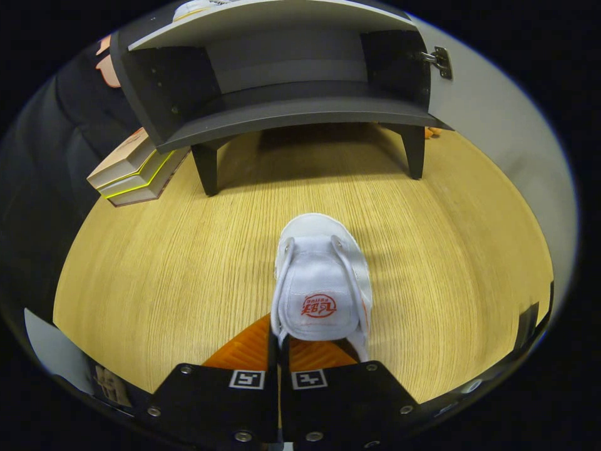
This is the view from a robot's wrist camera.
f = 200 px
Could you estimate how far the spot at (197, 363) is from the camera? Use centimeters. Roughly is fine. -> It's 14 centimeters away.
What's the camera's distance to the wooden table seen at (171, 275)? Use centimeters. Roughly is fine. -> The camera is 21 centimeters from the wooden table seen at (171, 275).
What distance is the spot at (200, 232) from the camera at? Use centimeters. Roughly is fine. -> 25 centimeters from the camera.
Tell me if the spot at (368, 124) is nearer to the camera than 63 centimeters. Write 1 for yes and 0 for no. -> 1
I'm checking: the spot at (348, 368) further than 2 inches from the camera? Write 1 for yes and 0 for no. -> 1
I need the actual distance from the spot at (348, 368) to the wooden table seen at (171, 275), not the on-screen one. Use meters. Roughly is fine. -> approx 0.23 meters
